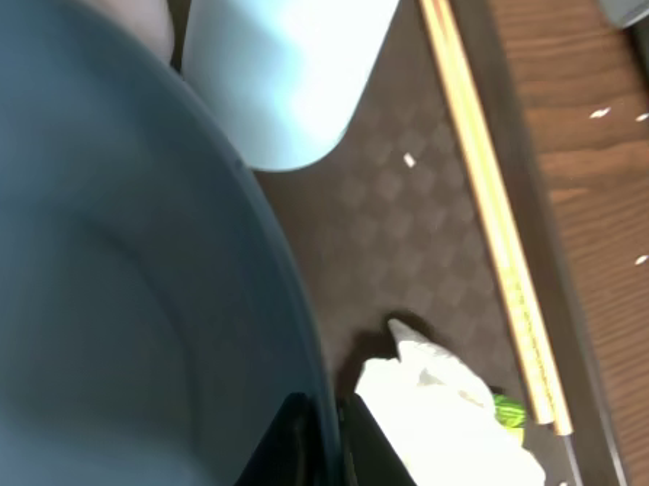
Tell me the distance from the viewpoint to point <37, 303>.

~4.9 inches

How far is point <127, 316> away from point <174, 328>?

~0.6 inches

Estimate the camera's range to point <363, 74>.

~6.4 inches

